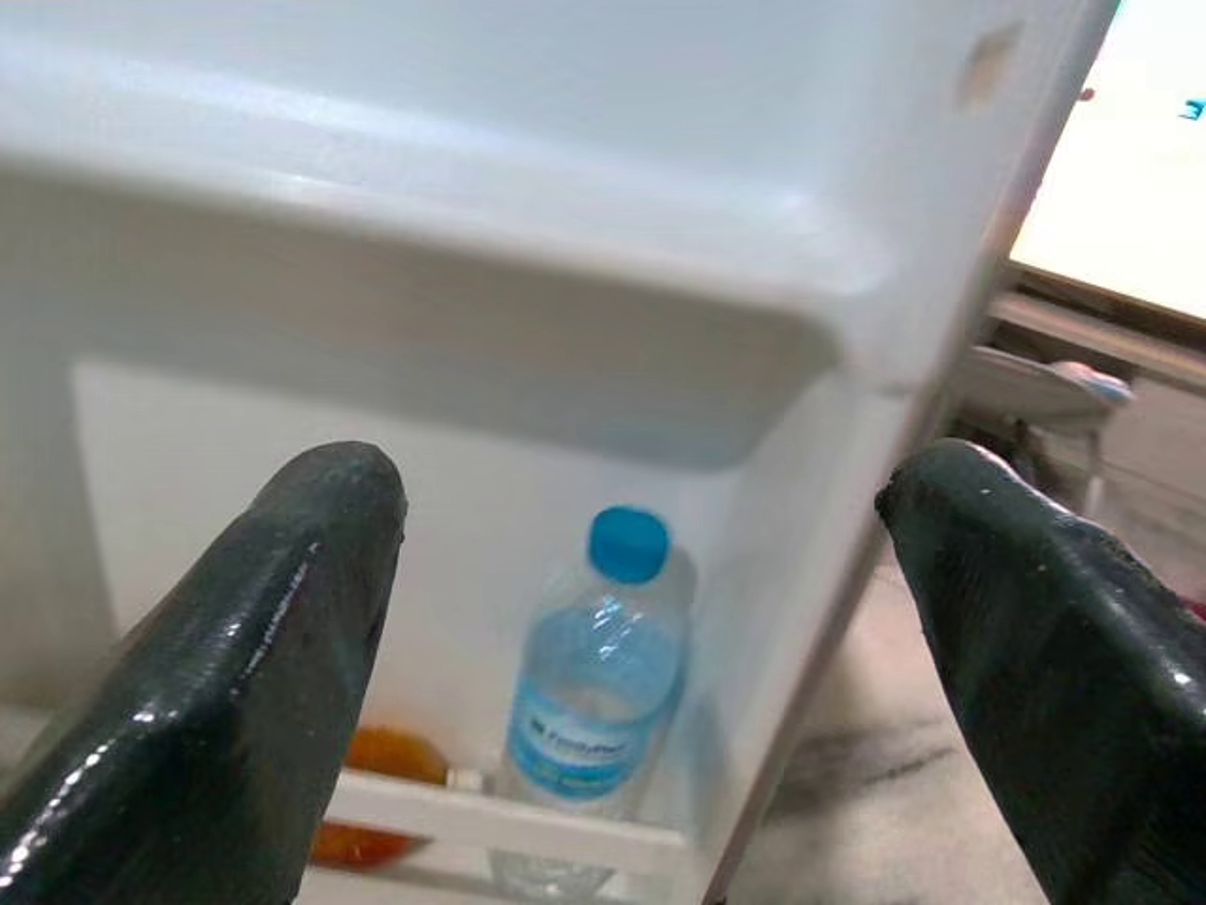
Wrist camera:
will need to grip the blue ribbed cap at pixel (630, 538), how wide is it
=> 2.8 centimeters
